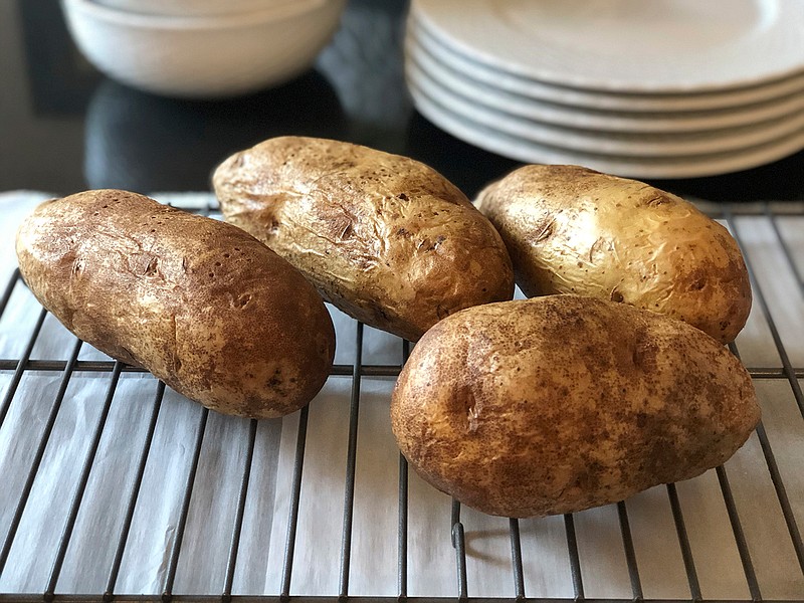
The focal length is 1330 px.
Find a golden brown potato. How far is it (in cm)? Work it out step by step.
Position in the image: (566, 403)
Edge pixels: (391, 412), (753, 397)
Span in pixels = √((753 − 391)² + (412 − 397)²) = 362 px
Actual span ≈ 12.0 cm
Distance from the camera = focal length × actual span / span in pixels = 1330 × 12.0 / 362 = 44.1 cm
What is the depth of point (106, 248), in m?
0.498
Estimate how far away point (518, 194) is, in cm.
52.6
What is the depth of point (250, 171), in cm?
54.6
